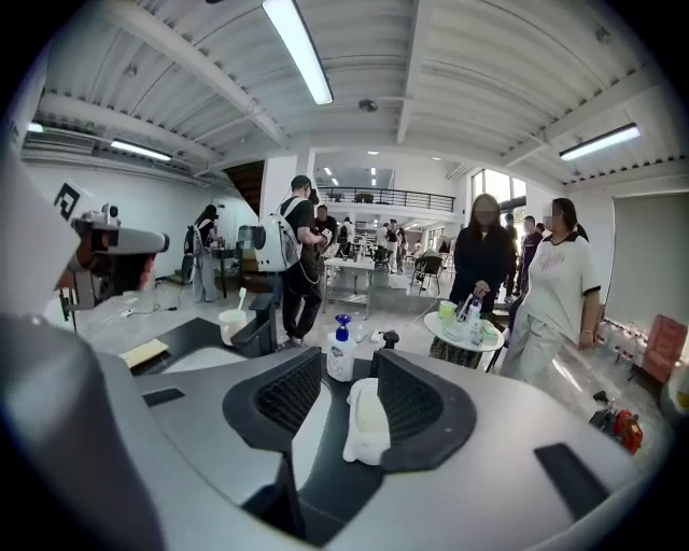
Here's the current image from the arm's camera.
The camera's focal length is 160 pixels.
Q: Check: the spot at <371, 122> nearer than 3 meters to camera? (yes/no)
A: Yes
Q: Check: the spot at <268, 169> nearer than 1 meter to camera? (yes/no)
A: No
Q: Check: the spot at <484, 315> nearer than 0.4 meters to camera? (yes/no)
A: No
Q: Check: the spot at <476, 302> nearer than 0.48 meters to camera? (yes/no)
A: No
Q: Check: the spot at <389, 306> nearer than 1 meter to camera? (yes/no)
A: No
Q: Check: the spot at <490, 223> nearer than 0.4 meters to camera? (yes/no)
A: No
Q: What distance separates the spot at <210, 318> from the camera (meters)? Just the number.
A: 1.83
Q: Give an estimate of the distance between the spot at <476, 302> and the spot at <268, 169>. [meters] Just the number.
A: 3.66
